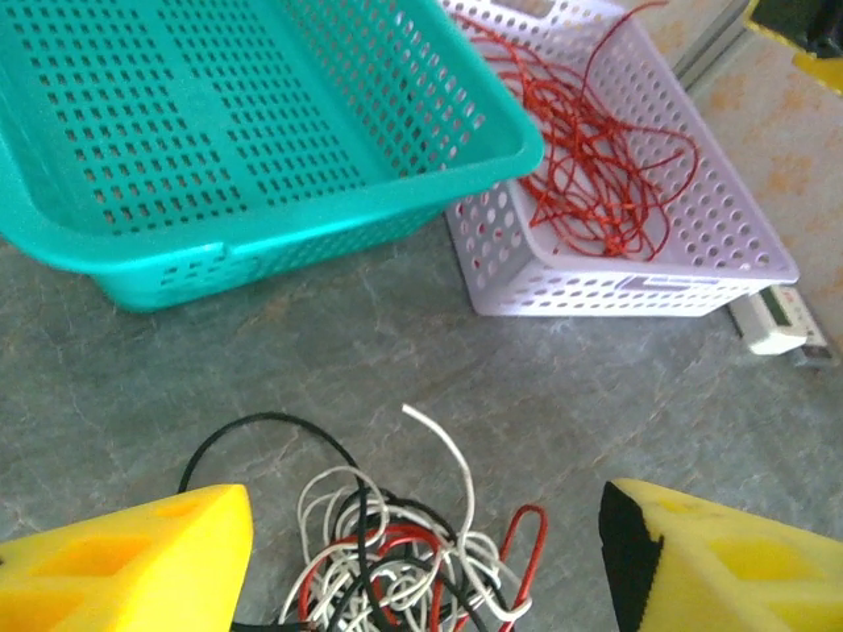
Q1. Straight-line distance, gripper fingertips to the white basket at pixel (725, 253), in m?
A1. It's 0.434m.

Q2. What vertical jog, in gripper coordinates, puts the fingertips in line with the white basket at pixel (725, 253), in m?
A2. Move the gripper 0.067m down.

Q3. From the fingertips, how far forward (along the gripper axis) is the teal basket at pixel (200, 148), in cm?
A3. It's 26.9cm.

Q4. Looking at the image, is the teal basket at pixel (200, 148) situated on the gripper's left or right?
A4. The answer is left.

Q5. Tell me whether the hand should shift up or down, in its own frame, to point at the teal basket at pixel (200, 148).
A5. It's up.

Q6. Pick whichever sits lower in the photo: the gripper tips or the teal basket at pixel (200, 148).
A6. The gripper tips are lower in the photo.

